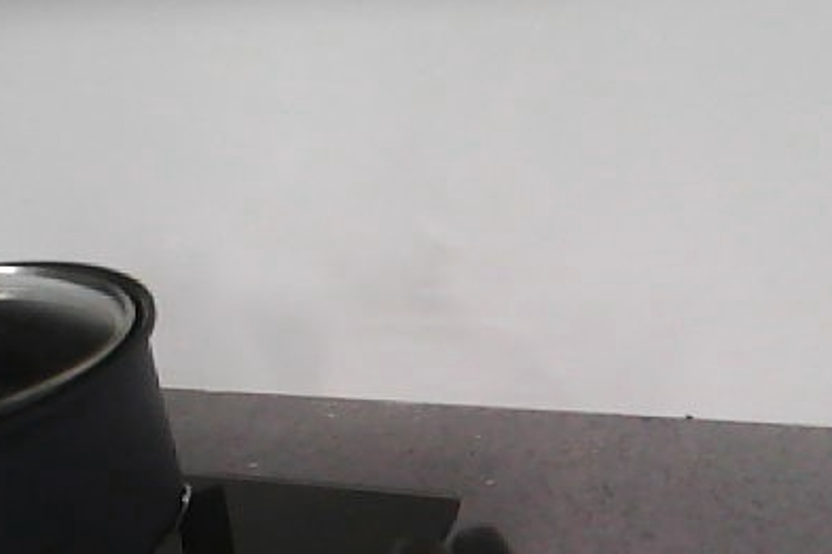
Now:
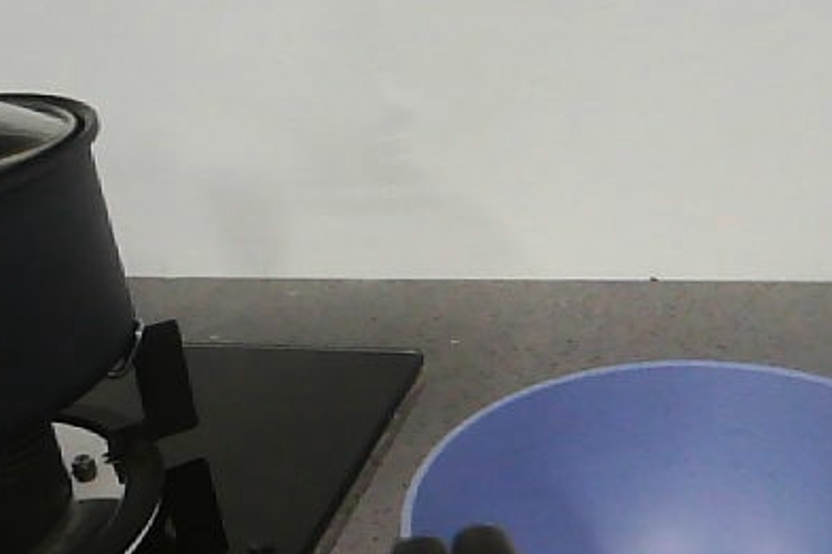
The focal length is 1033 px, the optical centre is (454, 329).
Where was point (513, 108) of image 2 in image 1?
[553, 248]
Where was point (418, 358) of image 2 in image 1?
[454, 504]
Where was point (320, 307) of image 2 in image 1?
[358, 434]
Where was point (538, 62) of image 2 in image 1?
[579, 205]
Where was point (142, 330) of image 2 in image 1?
[189, 496]
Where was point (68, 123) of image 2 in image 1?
[127, 315]
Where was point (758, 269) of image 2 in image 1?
[794, 410]
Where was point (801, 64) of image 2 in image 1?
out of view
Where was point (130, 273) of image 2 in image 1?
[173, 386]
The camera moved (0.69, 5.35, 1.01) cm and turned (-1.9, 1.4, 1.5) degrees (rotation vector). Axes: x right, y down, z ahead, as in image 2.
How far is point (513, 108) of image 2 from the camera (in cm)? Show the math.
Same point in image 1: (553, 248)
Lens distortion: small
With the camera's turn undone = (553, 248) rotated by (1.9, -1.4, -1.5) degrees = (525, 211)
Shift in y = 211 - 108 = 103 px
Pixels from centre = 211 - 329 = -118 px
Depth = (focal length * move down - pixels from centre * move ahead) / shift = (1033 * 5.35 - (-118) * 1.01) / 103 = (5526.55 - (-119.18)) / 103 = 5645.73 / 103 = 54.8 cm
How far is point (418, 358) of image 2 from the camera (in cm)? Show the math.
Same point in image 1: (454, 504)
Lens distortion: small
With the camera's turn undone = (454, 504) rotated by (1.9, -1.4, -1.5) degrees = (433, 469)
Shift in y = 469 - 358 = 111 px
Pixels from centre = 469 - 329 = 140 px
Depth = (focal length * move down - pixels from centre * move ahead) / shift = (1033 * 5.35 - 140 * 1.01) / 111 = (5526.55 - 141.4) / 111 = 5385.15 / 111 = 48.5 cm
